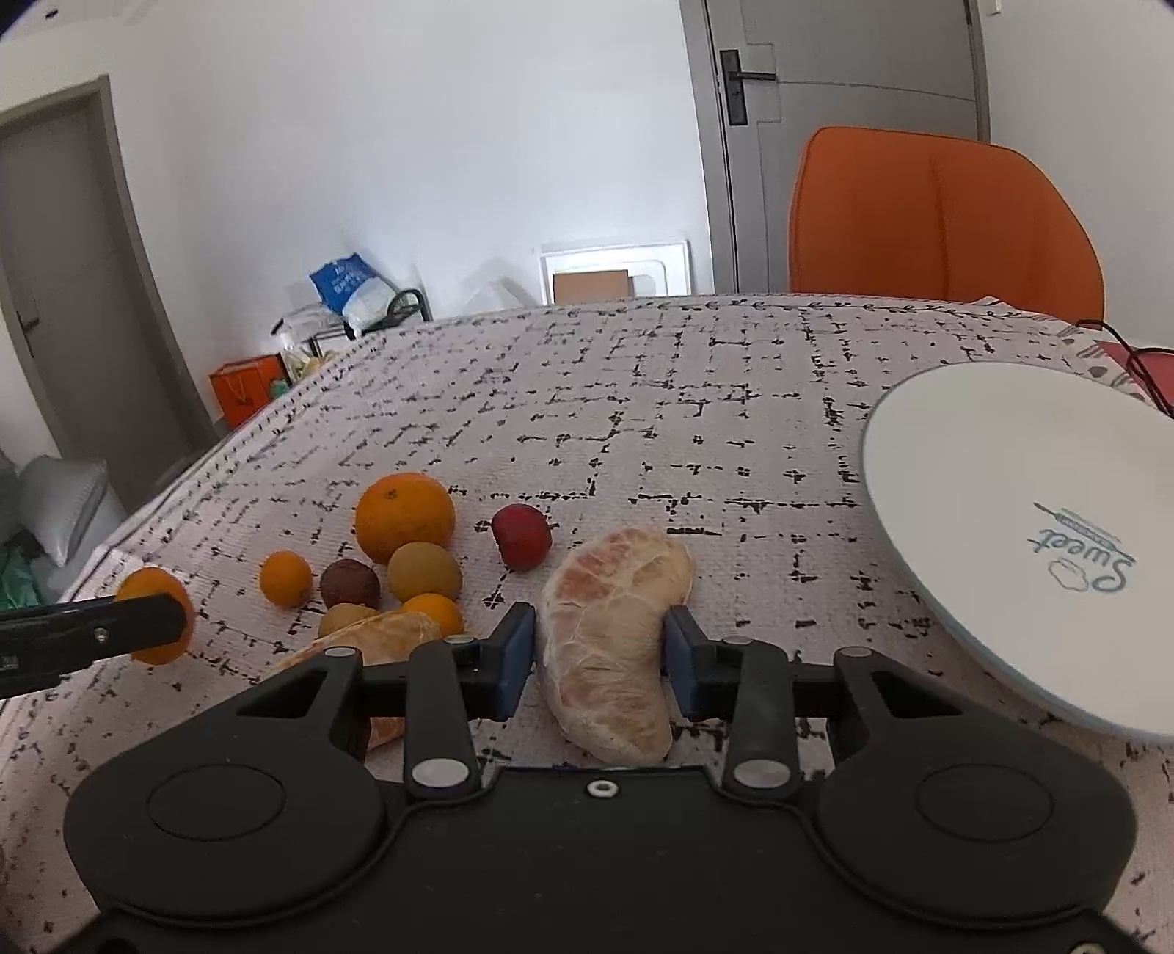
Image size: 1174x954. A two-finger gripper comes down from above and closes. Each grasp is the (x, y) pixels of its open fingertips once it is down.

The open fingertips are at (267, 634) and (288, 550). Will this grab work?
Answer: Yes

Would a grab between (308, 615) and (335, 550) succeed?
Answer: No

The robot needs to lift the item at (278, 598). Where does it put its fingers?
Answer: [[276, 621], [305, 553]]

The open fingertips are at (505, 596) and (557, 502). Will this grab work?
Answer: Yes

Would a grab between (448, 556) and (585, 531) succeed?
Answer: No

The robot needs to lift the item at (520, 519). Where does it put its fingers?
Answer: [[525, 591], [531, 502]]

